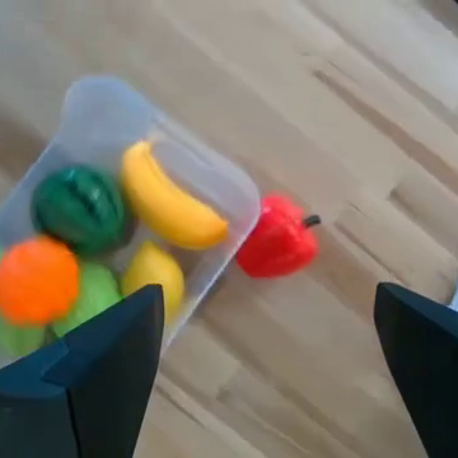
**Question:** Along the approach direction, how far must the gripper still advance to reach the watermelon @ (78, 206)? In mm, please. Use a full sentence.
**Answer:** The remaining forward travel before the fingers are even with the watermelon @ (78, 206) is 182 millimetres.

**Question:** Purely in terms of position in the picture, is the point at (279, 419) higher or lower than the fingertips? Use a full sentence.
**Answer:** The point at (279, 419) is lower in the picture.

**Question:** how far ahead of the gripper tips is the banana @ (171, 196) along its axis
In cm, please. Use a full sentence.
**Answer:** In the gripper's forward direction, the gap from the tips to the banana @ (171, 196) measures 19.8 centimetres.

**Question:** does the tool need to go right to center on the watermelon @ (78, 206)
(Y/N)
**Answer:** N.

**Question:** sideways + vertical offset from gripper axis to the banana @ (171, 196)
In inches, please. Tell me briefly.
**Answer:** Shift 2.2 inches left and 1.1 inches down.

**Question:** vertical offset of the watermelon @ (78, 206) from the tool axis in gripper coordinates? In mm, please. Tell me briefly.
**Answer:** Go 31 millimetres down.

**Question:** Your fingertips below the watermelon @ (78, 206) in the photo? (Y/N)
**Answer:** Y.

